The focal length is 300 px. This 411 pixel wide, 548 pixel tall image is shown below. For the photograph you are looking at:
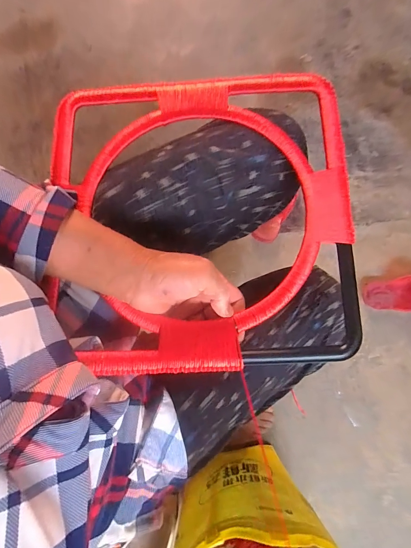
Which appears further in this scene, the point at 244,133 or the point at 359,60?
the point at 359,60

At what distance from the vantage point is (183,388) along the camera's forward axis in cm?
32.5

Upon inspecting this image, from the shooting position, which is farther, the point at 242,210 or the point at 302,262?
the point at 242,210

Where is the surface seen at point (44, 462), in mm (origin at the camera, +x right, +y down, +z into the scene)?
(-115, 134, 215)

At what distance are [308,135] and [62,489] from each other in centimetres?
97.9

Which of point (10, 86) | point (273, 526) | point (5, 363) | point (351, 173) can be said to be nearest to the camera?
point (5, 363)

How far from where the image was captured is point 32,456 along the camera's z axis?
0.686ft

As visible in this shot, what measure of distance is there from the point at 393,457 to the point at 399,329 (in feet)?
0.96

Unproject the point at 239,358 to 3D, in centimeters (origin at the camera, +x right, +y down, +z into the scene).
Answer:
(3.4, 8.4, 30.1)

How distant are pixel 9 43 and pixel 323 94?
109.7 cm

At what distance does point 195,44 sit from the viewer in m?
0.93

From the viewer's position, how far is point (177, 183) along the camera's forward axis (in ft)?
1.09

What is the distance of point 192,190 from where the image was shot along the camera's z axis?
335 mm

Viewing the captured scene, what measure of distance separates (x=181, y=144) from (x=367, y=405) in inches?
28.37

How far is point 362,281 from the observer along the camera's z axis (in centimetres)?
75.7

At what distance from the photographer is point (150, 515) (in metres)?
0.33

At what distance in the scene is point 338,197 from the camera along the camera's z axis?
328mm

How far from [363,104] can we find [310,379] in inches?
31.87

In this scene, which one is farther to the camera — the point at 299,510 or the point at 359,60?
the point at 359,60

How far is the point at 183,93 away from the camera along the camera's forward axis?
1.156ft

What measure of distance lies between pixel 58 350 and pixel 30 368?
0.03 metres

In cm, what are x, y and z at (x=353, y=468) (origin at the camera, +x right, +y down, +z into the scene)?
(33.3, 43.6, 67.4)

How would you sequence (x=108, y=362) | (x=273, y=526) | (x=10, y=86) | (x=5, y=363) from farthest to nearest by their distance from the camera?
(x=10, y=86)
(x=273, y=526)
(x=108, y=362)
(x=5, y=363)
